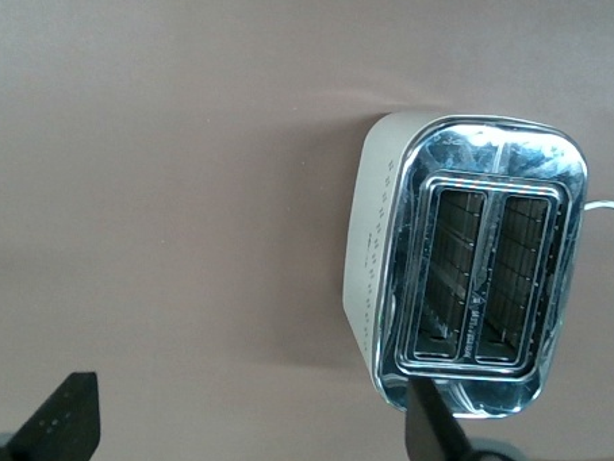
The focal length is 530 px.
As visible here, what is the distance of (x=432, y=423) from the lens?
0.416 ft

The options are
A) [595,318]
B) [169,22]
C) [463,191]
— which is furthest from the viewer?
[595,318]

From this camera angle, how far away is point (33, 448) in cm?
11.5

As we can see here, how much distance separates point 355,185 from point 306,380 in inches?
9.34

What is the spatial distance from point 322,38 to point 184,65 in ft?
0.476

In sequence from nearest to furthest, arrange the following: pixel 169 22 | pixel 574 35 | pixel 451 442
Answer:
pixel 451 442 → pixel 169 22 → pixel 574 35

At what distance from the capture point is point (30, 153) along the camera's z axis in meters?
0.531

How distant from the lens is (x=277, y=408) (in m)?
0.632

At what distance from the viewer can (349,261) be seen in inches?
22.19

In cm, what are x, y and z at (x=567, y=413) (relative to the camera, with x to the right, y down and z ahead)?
(32.3, 22.6, 67.0)

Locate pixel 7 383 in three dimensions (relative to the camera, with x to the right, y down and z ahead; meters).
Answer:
(-0.340, 0.173, 0.592)

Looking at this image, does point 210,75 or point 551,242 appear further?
point 210,75

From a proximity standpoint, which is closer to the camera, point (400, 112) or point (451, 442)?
point (451, 442)

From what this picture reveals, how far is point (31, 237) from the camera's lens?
553 mm

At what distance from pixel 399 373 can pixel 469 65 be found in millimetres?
330

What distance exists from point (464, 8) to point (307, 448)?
53.4cm

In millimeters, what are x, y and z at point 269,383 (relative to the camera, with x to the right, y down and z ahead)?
(-44, 178, 623)

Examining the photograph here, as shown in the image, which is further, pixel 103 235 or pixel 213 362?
pixel 213 362

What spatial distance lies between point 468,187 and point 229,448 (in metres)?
0.436

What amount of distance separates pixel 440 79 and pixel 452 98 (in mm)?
25

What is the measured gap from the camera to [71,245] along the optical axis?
56.0 centimetres

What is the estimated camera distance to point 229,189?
0.561 m

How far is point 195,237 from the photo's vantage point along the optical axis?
57.1 cm
